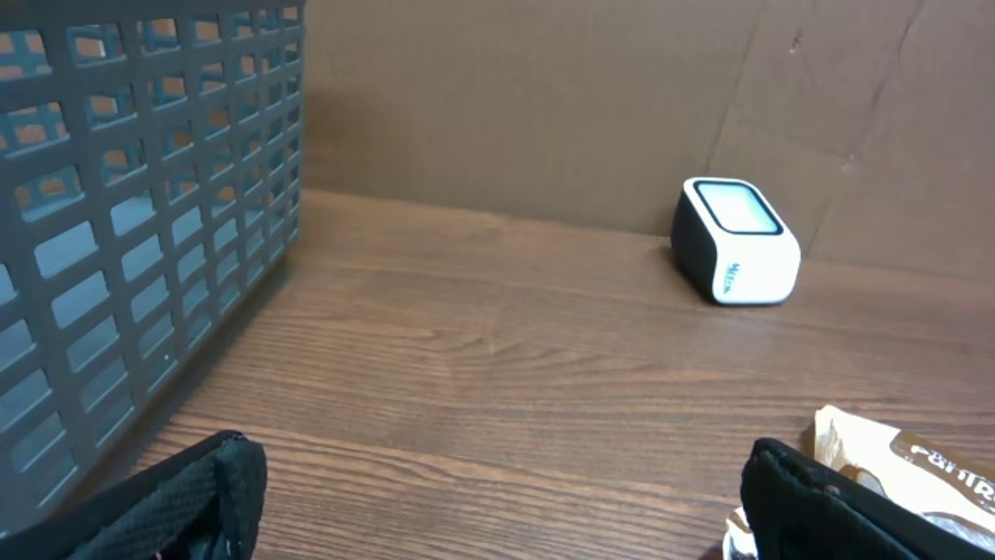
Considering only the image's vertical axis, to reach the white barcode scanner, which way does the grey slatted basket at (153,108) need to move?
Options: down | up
down
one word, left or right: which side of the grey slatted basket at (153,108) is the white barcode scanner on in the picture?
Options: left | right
right
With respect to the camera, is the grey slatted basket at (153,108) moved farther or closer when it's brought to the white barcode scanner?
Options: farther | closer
farther
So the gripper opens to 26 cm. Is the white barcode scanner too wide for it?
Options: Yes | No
No
